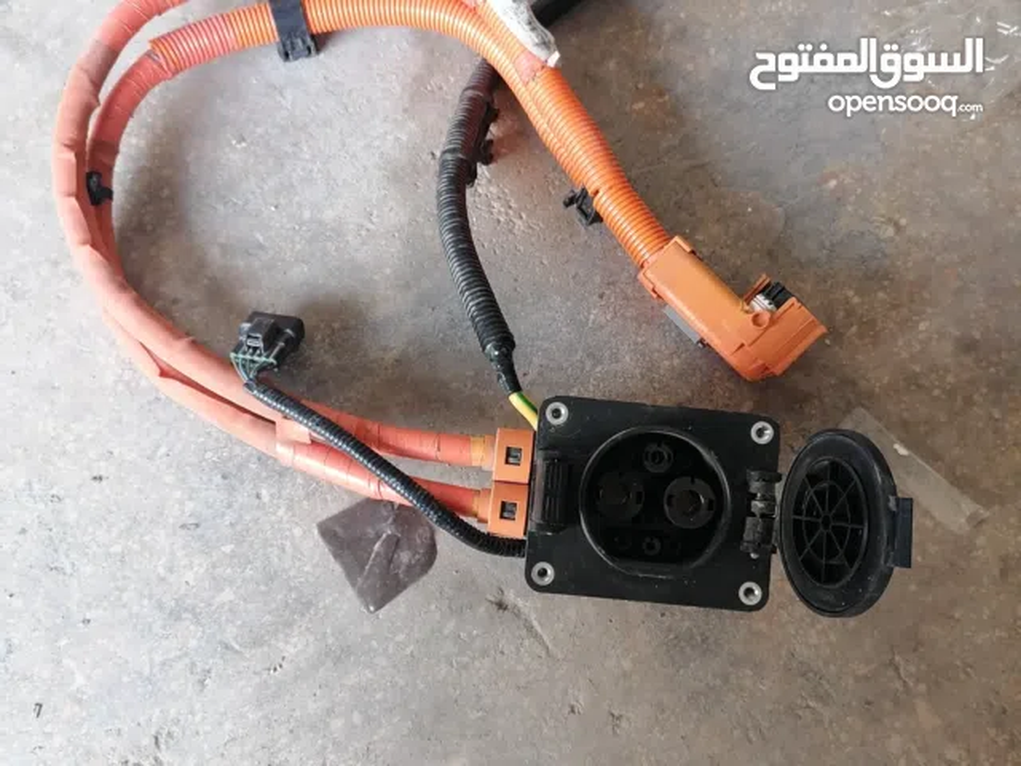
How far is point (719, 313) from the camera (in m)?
0.578
